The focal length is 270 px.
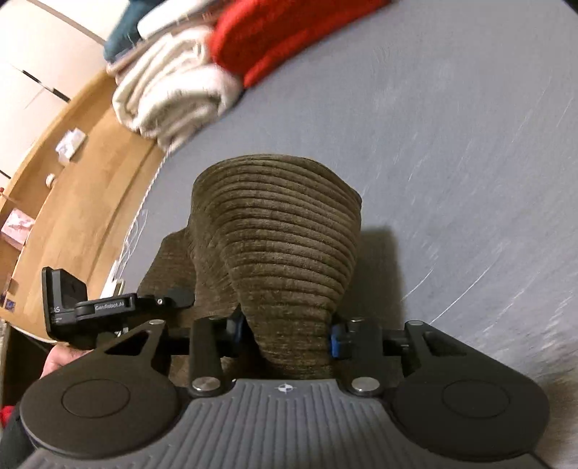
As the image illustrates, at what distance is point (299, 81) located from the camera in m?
0.61

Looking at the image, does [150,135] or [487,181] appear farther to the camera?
[150,135]

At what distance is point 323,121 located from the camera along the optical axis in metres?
0.45

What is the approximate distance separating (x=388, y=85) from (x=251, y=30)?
1.765ft

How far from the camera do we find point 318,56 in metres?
0.62

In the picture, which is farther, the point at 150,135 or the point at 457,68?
the point at 150,135

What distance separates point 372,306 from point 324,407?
0.21 meters

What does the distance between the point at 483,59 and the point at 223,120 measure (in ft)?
2.80

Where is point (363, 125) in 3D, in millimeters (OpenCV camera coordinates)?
(116, -181, 372)

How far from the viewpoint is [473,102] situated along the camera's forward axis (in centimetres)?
24.9

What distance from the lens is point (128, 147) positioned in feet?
3.49

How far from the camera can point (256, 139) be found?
598 mm

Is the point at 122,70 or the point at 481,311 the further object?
the point at 122,70

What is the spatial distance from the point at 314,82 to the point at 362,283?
0.50 metres

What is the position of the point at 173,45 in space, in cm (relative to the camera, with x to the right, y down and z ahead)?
(-41.5, -72.6, 73.0)

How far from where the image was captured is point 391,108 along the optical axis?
346 mm

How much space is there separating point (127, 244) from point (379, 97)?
1111mm

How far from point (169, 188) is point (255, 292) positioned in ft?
3.14

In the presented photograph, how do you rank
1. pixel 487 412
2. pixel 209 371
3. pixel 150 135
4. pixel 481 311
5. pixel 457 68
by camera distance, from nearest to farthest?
pixel 487 412 < pixel 209 371 < pixel 481 311 < pixel 457 68 < pixel 150 135

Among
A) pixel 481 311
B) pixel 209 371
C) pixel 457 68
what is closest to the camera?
pixel 209 371

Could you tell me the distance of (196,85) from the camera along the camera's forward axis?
809 mm

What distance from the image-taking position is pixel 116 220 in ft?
3.38

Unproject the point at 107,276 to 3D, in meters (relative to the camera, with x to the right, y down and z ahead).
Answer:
(-0.781, 0.145, 0.987)
